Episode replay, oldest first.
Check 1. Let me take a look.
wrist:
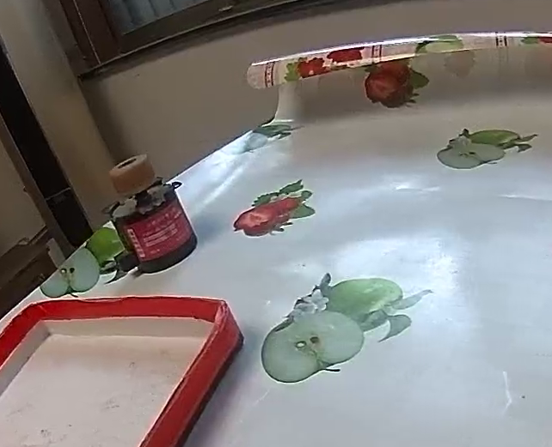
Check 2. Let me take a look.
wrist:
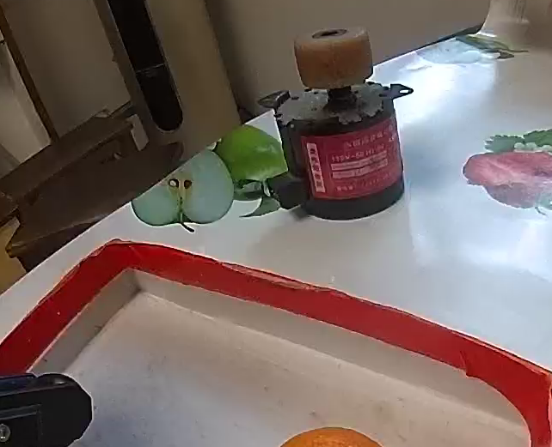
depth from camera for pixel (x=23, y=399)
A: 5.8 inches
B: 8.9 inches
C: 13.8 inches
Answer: A
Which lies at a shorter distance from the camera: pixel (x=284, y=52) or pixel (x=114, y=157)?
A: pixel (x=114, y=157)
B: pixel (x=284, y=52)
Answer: A
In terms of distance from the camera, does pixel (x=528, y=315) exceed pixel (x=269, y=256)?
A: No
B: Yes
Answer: A
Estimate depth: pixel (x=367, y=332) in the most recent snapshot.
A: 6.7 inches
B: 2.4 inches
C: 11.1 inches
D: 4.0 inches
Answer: A
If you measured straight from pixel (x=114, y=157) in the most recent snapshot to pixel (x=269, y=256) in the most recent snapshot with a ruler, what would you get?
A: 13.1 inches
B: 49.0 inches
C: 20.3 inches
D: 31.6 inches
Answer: B
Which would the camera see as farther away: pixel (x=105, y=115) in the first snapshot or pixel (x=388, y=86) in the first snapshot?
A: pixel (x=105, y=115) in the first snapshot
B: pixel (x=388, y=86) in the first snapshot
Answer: A
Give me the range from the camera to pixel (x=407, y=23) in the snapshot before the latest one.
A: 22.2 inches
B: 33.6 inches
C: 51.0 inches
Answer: C
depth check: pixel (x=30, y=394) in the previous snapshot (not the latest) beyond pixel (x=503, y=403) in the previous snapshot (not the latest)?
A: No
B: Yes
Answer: B
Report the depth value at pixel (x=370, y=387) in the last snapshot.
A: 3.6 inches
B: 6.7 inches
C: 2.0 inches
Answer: B
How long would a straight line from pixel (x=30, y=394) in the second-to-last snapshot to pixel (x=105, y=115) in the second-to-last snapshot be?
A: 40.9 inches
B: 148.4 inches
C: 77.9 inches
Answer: C
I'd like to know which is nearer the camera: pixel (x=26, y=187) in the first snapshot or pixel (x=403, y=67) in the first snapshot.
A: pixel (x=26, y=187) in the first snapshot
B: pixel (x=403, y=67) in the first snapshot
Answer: B
